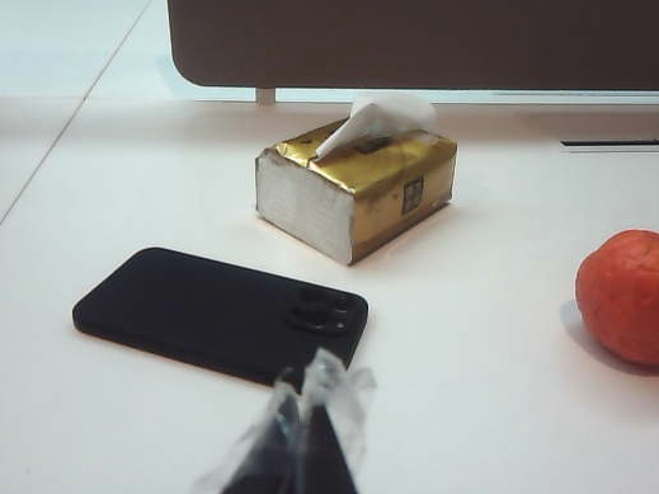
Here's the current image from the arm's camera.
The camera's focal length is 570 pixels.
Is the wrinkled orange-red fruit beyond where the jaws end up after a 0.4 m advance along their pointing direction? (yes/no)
No.
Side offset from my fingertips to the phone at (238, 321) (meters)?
left 0.062
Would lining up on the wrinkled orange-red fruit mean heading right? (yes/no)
Yes.
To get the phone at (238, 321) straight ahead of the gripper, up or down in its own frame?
down
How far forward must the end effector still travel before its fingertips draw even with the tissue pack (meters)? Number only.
0.270
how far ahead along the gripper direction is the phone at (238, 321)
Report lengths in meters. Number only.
0.190
